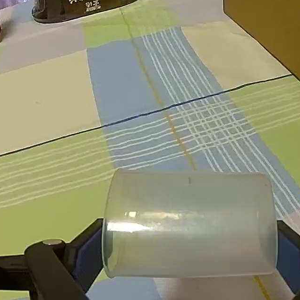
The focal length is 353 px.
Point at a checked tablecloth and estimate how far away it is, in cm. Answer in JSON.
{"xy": [34, 103], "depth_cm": 40.1}
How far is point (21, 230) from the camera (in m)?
0.27
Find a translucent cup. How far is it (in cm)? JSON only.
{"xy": [187, 221], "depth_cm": 13.5}
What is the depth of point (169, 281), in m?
0.24
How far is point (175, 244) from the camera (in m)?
0.13
